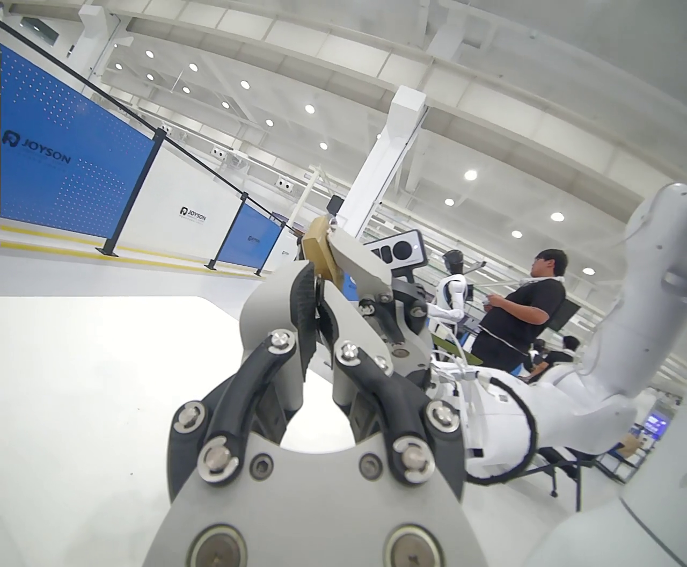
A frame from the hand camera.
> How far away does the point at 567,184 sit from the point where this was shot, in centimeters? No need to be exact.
I'd say 455cm.
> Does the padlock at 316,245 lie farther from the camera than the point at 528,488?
No
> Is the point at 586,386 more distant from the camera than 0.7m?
No
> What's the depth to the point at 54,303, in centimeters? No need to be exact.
Its depth is about 39cm.
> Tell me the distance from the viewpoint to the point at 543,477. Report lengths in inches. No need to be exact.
92in from the camera.
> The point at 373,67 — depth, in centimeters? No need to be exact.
Its depth is about 464cm.
